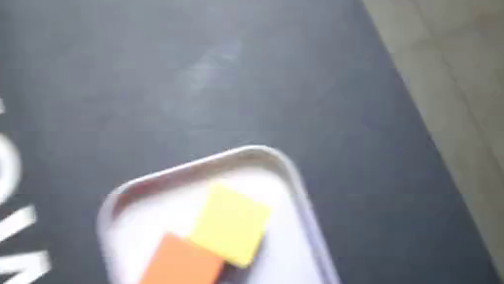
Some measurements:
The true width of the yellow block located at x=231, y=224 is 2.5 centimeters.
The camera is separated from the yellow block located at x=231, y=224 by 13.3 centimeters.
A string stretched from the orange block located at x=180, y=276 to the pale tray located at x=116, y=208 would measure 4.1 centimeters.
